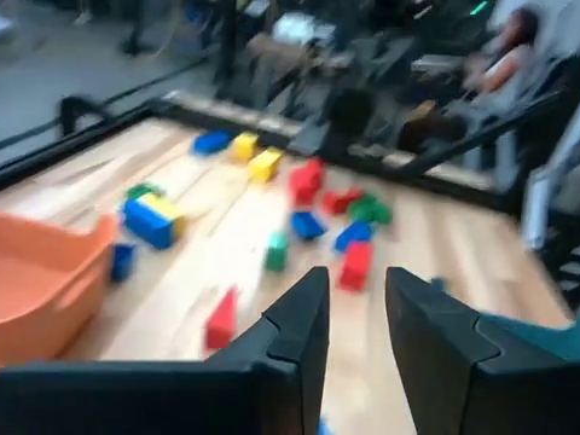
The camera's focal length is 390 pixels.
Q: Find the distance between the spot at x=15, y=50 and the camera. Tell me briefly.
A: Close to 364.4cm.
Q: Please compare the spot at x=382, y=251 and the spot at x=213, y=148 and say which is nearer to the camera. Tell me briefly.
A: Pretty sure it's the spot at x=382, y=251.
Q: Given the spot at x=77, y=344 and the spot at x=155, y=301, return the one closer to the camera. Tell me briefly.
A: It looks like the spot at x=77, y=344 is nearer.
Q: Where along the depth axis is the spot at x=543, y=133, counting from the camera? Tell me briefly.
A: 65.3cm.
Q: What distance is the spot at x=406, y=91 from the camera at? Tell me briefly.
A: It's about 46.5cm away.
